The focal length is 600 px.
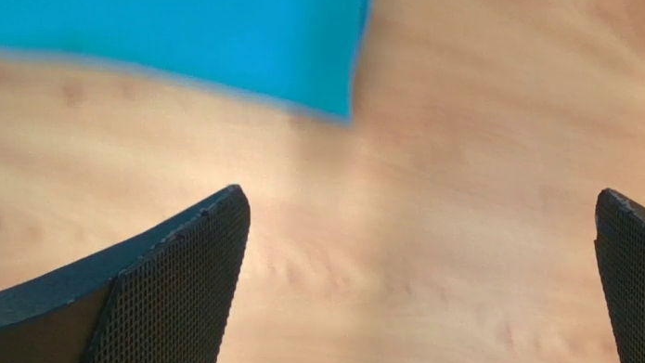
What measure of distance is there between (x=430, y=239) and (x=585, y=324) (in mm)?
91

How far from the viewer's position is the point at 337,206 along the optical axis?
28.4cm

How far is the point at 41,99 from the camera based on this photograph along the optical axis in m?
0.281

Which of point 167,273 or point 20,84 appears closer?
point 167,273

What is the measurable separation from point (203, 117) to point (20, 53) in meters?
0.080

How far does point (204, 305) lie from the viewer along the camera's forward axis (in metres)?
0.127

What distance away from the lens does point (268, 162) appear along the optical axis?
0.923 feet

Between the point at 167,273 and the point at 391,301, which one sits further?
the point at 391,301

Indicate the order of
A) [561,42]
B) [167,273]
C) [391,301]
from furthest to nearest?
[391,301] > [561,42] > [167,273]

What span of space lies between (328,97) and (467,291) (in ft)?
0.376

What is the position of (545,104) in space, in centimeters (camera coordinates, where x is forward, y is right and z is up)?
(26.9, 10.4, 3.6)

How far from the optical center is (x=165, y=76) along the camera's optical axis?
27.6 cm

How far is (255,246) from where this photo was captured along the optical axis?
0.290 metres

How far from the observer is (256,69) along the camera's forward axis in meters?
0.273

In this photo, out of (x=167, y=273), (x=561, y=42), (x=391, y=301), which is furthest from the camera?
(x=391, y=301)

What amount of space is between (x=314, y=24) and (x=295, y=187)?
0.243ft

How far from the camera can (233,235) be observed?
5.66 inches

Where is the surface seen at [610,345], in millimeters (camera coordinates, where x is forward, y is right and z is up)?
(293, 145, -84)

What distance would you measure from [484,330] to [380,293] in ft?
0.180

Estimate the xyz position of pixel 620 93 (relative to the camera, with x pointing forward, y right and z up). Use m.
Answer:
(0.266, 0.141, 0.041)

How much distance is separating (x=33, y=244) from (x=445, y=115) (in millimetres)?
193

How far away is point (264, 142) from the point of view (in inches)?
11.00
